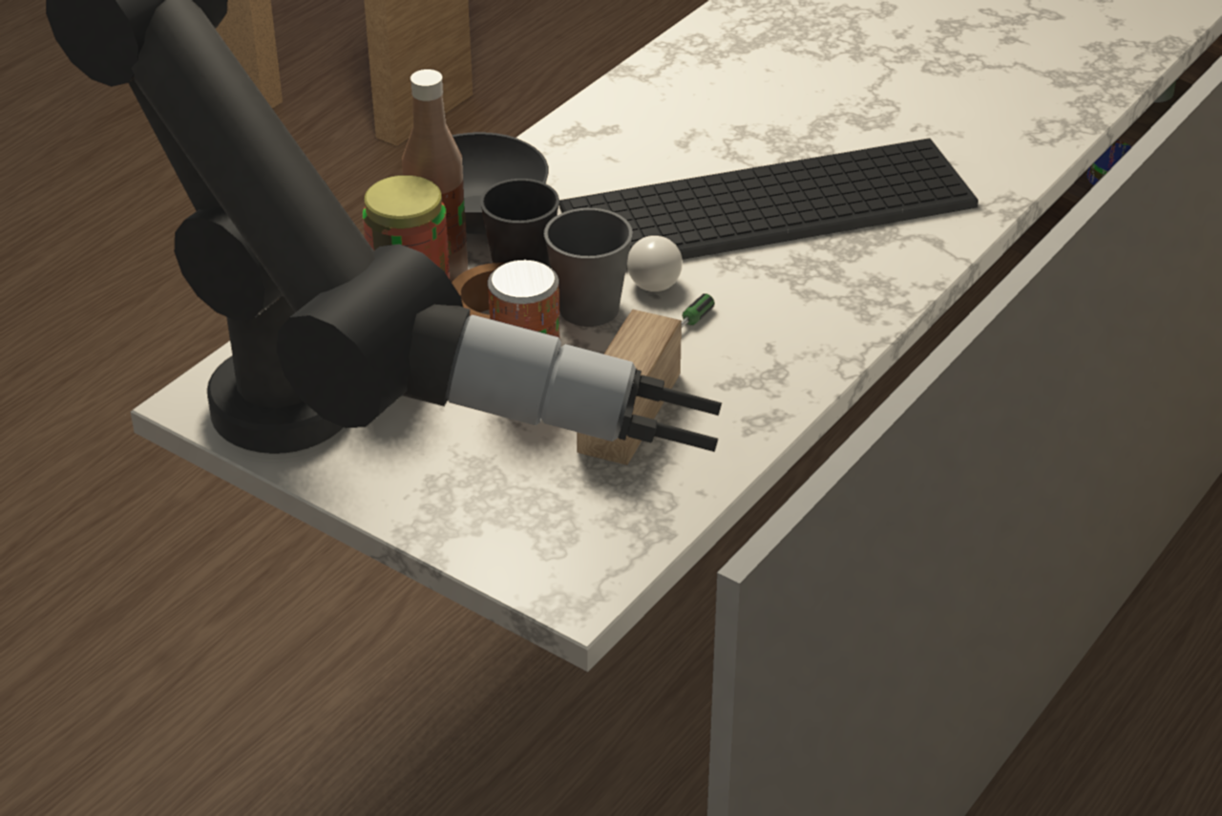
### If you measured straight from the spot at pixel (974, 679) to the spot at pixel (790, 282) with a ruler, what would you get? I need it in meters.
0.5 meters.

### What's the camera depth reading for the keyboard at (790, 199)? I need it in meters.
2.2 meters.

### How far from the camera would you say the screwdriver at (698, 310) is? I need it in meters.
2.1 meters.

